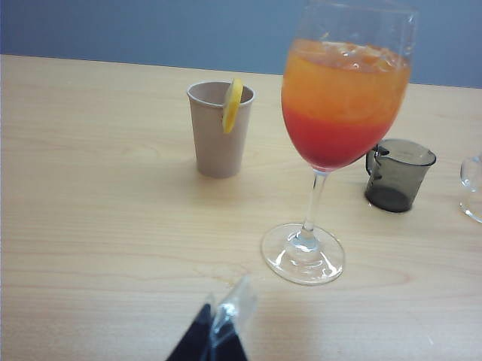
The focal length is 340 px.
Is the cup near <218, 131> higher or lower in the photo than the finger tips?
higher
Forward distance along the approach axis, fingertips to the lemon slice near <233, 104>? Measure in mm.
239 mm
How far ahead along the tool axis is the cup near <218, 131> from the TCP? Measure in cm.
26.7 cm
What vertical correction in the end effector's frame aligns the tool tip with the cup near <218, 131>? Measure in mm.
down by 46 mm
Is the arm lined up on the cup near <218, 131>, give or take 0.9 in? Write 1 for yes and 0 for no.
0
